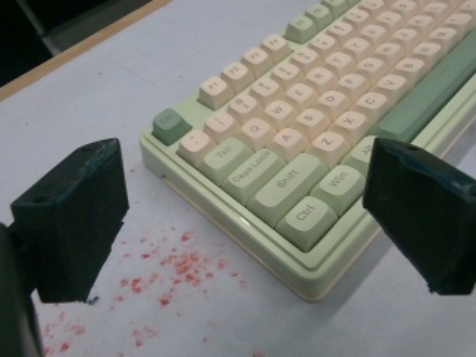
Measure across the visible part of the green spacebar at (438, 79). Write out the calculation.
True size ≈ 1.7 cm
Endpoints: (430, 72), (453, 93)
Apparent size = sqrt((453 - 430)^2 + (93 - 72)^2) = 31 px
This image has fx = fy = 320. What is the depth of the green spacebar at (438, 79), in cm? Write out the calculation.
Depth = focal length * true size / apparent size = 320 * 1.7 / 31 = 17.5 cm
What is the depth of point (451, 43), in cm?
19.4
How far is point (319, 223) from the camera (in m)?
0.14
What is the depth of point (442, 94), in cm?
16.9
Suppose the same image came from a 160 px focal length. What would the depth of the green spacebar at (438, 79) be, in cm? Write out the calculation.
Depth = focal length * true size / apparent size = 160 * 1.7 / 31 = 8.8 cm
